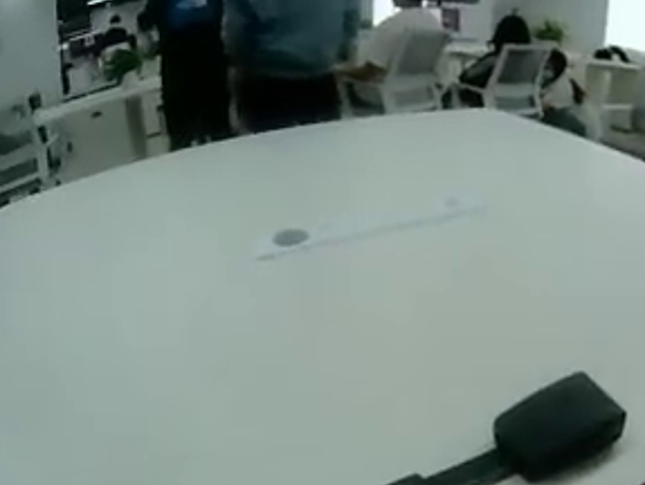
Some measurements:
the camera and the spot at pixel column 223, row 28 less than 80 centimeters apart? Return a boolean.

false

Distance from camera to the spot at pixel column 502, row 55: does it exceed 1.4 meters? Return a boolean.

true

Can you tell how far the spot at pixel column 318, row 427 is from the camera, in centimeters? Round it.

About 30 centimeters.

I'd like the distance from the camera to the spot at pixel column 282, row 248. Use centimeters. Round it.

54 centimeters, roughly.

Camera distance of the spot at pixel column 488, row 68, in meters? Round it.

Roughly 2.66 meters from the viewpoint.

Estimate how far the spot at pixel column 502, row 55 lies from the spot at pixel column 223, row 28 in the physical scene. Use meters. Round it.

It comes to 1.68 meters.

